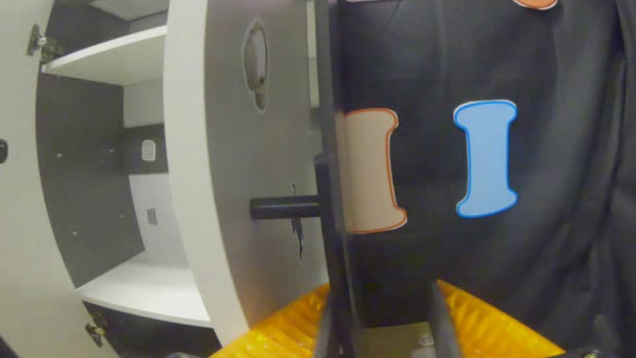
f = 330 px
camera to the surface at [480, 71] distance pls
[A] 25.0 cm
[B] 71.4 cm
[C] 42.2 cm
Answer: [C]
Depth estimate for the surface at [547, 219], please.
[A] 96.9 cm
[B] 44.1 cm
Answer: [B]
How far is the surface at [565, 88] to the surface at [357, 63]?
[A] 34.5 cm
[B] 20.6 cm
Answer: [A]
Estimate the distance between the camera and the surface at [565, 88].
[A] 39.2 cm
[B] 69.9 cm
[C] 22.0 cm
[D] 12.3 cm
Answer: [A]
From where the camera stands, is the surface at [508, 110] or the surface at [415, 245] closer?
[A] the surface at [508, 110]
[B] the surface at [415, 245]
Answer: [A]
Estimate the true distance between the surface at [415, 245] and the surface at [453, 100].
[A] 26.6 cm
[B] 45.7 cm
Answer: [A]
